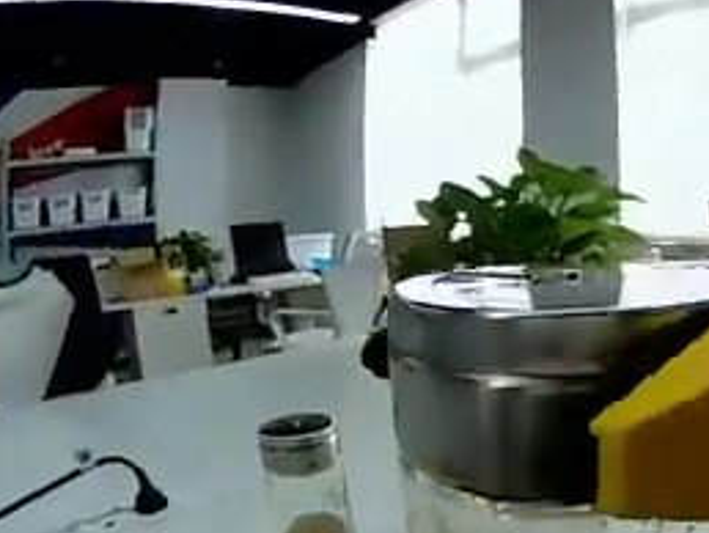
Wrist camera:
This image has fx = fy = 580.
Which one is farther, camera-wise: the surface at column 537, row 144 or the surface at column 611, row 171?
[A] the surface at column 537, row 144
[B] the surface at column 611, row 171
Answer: [A]
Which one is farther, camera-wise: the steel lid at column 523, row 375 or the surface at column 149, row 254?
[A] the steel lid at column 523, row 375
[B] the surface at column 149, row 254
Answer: [B]
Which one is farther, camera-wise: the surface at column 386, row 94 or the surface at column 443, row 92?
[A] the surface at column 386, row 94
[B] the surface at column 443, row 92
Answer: [A]
